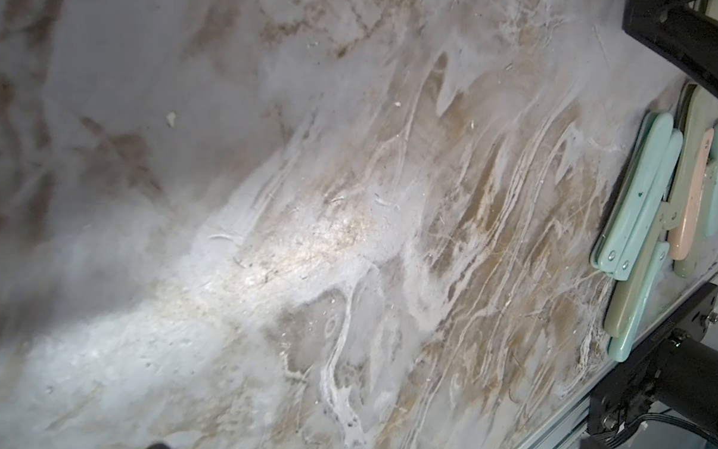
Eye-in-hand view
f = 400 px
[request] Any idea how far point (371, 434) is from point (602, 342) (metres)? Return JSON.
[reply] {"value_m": 0.216}
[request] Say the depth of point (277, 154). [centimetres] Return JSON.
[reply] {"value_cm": 13.0}
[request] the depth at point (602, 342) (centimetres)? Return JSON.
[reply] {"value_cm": 30.6}
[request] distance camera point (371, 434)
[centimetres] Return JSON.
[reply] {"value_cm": 19.5}
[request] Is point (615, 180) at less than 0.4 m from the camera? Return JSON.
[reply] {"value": true}
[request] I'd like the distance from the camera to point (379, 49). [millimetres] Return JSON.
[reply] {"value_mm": 137}
